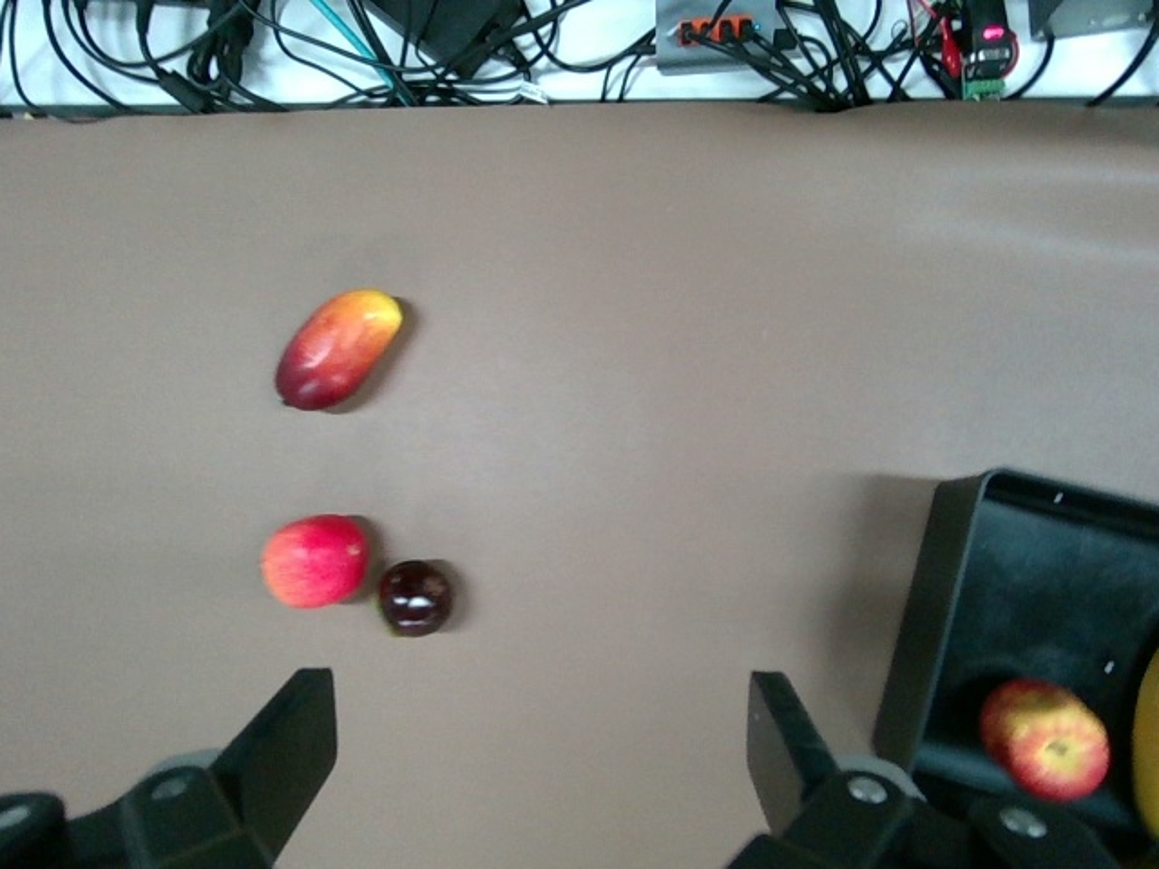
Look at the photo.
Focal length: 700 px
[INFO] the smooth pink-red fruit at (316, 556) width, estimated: 0.08m
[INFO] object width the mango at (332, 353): 0.06m
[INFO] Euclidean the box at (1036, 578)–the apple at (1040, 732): 0.12m
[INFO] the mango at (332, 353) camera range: 0.55m
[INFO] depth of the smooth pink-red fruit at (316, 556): 0.54m
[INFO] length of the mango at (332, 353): 0.11m
